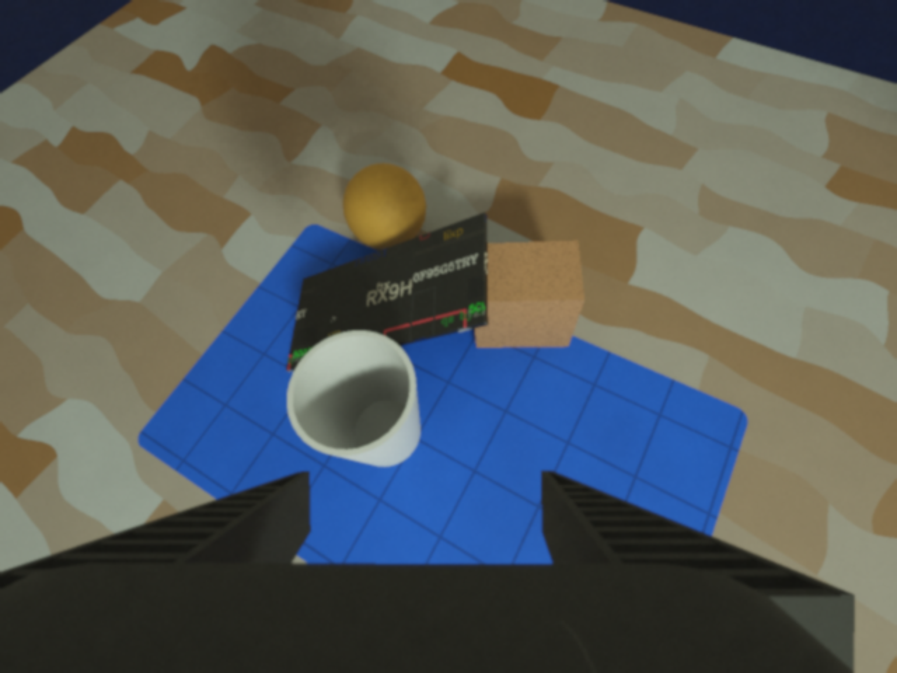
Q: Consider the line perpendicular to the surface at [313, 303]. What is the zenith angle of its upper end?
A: ~26°.
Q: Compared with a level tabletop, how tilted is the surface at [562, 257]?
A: ~0°.
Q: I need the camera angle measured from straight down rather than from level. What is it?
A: ~26°.
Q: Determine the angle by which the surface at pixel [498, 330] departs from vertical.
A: ~0°.
